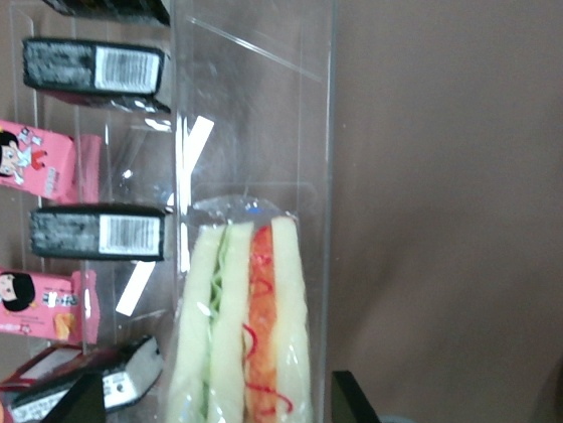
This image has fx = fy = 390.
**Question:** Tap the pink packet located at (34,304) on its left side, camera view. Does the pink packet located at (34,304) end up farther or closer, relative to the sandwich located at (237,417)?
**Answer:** closer

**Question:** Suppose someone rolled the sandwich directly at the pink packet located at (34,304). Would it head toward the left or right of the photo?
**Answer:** left

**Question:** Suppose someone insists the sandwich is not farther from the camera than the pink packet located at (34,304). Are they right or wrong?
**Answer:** right

